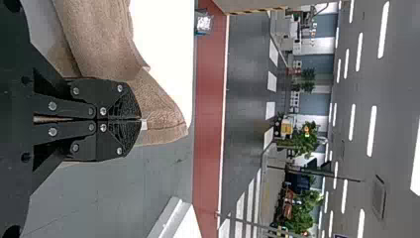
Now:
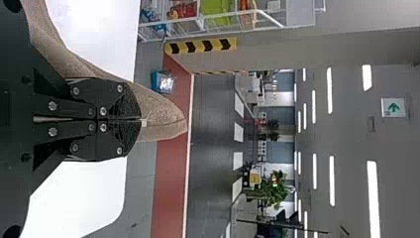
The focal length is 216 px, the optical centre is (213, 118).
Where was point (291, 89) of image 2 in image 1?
[332, 34]
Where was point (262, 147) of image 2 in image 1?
[295, 98]
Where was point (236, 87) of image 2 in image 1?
[271, 32]
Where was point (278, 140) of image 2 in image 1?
[313, 91]
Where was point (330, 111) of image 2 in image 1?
[380, 55]
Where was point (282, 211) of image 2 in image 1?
[314, 160]
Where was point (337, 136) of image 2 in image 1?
[384, 84]
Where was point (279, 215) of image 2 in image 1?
[310, 163]
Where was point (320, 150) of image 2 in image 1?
[361, 100]
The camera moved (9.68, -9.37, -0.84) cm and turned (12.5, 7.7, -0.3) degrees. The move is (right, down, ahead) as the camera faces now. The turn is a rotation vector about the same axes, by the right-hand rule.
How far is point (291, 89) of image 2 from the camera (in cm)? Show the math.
Same point in image 1: (332, 34)
Lens distortion: small
With the camera's turn undone = (332, 34) rotated by (-12.5, -7.7, 0.3) degrees = (292, 89)
Shift in x = 292 - 291 = 1 px, too small to triangulate
Estimated depth ≈ 1409.2 cm
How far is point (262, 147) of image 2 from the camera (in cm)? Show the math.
Same point in image 1: (295, 98)
Lens distortion: small
With the camera's turn undone = (295, 98) rotated by (-12.5, -7.7, 0.3) degrees = (263, 146)
Shift in x = 263 - 262 = 1 px, too small to triangulate
Estimated depth ≈ 1448.3 cm
